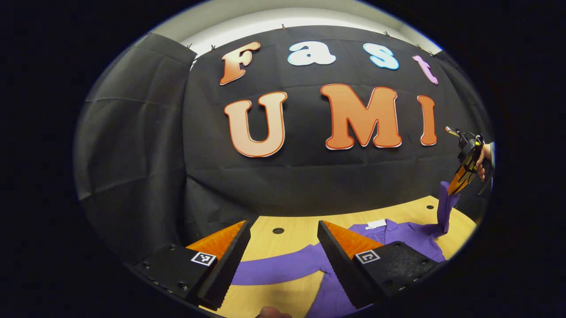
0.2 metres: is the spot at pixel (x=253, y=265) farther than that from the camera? Yep
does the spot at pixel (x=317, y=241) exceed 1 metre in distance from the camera Nope
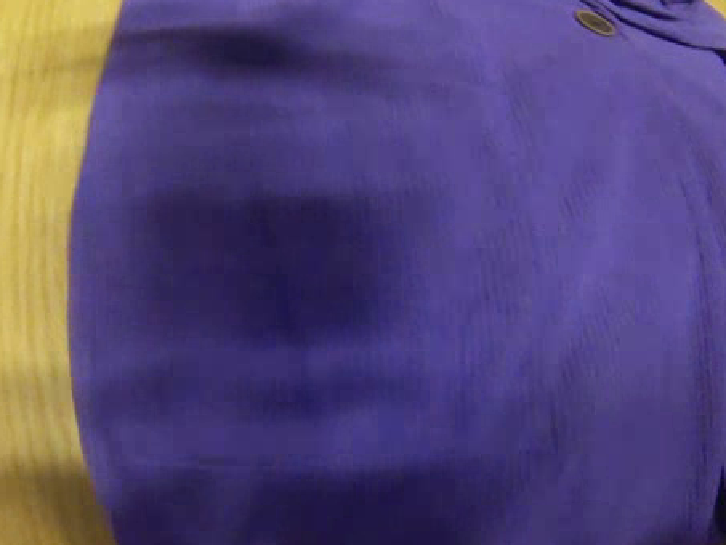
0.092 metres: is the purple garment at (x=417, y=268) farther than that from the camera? Yep
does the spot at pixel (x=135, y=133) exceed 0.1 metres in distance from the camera Yep
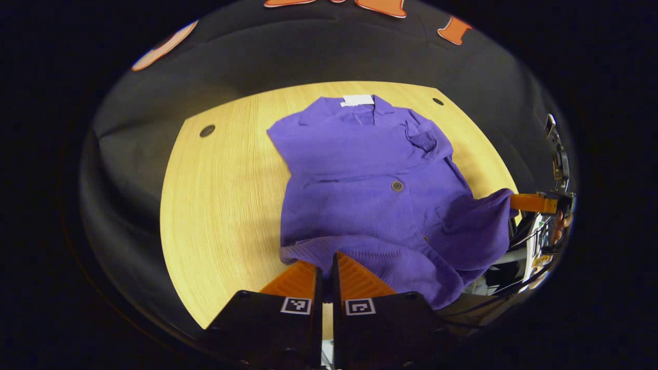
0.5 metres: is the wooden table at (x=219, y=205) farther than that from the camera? Nope
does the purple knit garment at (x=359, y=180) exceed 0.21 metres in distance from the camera Yep
